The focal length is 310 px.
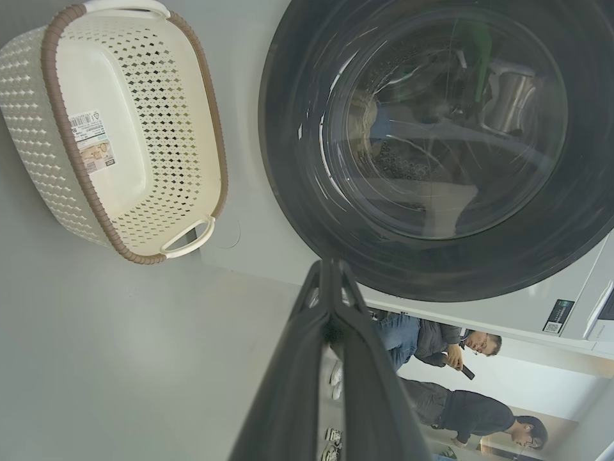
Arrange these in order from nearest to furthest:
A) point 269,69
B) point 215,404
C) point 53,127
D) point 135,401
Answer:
1. point 53,127
2. point 269,69
3. point 135,401
4. point 215,404

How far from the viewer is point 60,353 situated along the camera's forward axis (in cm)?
45.0

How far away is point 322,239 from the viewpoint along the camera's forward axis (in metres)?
0.481

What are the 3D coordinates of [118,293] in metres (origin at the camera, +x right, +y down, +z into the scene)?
(-0.310, 0.104, 0.532)

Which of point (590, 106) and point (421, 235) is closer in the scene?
point (590, 106)

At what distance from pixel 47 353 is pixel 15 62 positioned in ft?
1.194

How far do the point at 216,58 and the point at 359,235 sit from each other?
32.9 cm

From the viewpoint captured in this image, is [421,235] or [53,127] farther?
[421,235]

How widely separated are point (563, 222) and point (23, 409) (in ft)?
2.369

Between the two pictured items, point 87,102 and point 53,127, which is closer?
point 53,127

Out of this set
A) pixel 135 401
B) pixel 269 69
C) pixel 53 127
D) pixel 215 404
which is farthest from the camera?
pixel 215 404

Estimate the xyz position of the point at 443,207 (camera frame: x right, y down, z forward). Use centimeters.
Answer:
(20.2, -3.3, 45.0)

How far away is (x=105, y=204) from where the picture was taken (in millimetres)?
476

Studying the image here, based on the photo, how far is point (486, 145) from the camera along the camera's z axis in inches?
15.78

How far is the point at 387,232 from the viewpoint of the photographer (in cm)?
48.5

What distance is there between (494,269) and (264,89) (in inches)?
15.49

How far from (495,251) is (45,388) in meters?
0.640

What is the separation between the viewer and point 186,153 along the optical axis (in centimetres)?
49.8

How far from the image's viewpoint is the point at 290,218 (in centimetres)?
48.0

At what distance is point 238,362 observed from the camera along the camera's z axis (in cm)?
95.0

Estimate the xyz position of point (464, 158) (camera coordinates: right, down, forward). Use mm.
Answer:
(218, -99, 416)

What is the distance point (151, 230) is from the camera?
475 millimetres

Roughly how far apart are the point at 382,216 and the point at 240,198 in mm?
238
